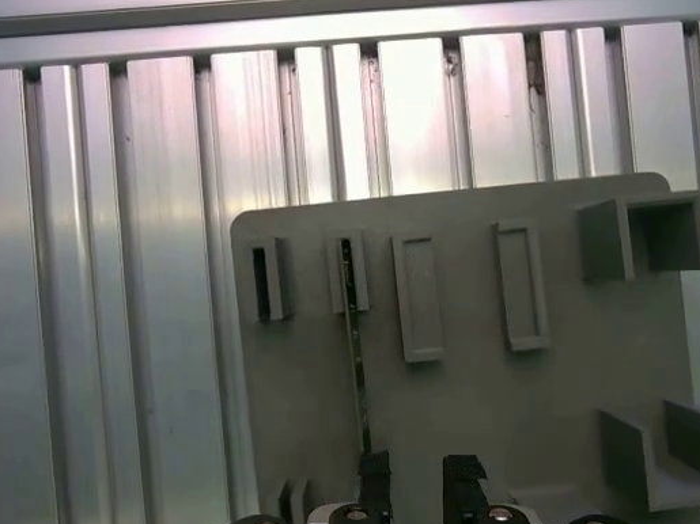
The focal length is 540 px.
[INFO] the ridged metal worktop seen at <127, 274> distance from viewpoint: 25.9 cm
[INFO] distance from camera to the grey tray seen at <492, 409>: 24.3 cm
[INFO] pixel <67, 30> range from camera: 26.3 cm
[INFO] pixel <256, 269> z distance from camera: 23.1 cm
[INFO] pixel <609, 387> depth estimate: 24.2 cm
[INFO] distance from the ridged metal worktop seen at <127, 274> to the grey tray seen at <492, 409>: 18.2 cm
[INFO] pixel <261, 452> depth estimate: 24.7 cm
